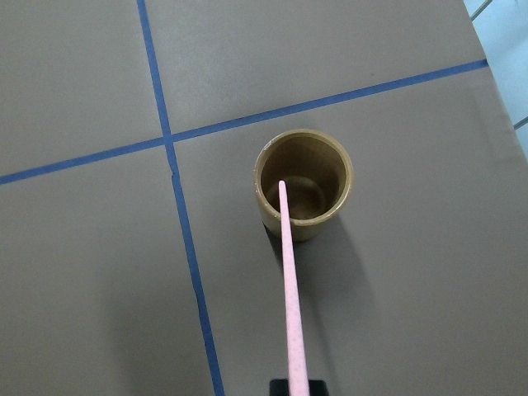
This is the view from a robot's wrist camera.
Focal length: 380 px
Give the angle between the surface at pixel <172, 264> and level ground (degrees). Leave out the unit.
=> 0
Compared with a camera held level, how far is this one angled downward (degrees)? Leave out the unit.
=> 79
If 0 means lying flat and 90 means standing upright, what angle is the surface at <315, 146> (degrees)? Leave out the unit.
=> 88
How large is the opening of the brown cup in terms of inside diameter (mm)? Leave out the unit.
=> 75
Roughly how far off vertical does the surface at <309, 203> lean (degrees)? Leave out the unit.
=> 83
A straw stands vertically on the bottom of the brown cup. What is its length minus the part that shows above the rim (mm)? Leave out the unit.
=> 123
